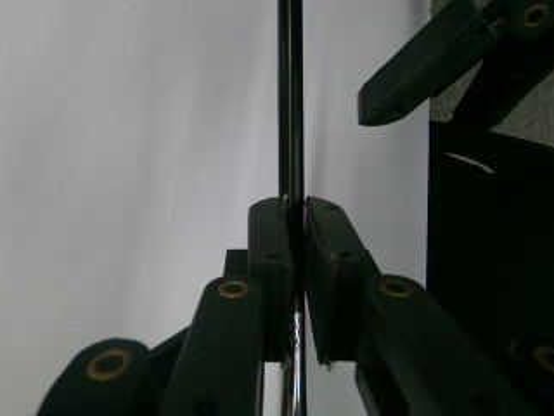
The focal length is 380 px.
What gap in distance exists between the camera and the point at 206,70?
24.8 centimetres

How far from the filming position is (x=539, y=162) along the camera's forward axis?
436 mm

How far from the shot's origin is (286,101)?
95mm

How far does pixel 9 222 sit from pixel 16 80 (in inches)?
3.79

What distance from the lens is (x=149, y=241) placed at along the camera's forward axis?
0.703 feet

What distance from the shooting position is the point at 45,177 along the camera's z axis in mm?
219

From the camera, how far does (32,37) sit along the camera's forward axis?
0.24 metres

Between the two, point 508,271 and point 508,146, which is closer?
point 508,271

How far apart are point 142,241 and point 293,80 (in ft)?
0.50

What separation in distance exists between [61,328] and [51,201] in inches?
2.89

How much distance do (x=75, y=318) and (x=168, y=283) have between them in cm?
5.4

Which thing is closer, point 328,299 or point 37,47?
point 328,299

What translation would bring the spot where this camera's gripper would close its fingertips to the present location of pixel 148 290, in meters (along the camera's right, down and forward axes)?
(-0.075, 0.039, 0.093)

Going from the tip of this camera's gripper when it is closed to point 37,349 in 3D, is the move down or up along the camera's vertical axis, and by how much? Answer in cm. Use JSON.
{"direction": "down", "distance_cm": 6.8}

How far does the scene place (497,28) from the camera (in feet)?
0.33

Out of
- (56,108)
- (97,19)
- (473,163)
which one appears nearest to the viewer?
(56,108)

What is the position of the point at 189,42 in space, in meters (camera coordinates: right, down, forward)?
(-0.060, -0.113, 0.252)

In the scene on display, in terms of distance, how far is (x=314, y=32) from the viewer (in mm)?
261

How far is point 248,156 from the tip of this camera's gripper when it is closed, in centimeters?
12.8

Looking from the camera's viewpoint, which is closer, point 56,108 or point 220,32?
point 56,108

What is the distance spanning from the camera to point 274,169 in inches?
9.16

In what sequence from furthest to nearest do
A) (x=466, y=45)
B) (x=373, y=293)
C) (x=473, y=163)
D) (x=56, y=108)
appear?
(x=473, y=163) > (x=56, y=108) > (x=466, y=45) > (x=373, y=293)

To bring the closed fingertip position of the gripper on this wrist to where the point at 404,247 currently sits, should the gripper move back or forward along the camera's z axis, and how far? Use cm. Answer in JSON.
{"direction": "forward", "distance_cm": 11.3}

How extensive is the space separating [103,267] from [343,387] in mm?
148

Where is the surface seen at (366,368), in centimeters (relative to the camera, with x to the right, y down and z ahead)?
(1.6, 3.0, 7.1)

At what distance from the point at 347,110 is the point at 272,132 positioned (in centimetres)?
5.2

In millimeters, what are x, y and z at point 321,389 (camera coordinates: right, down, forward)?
(23, 96, 201)
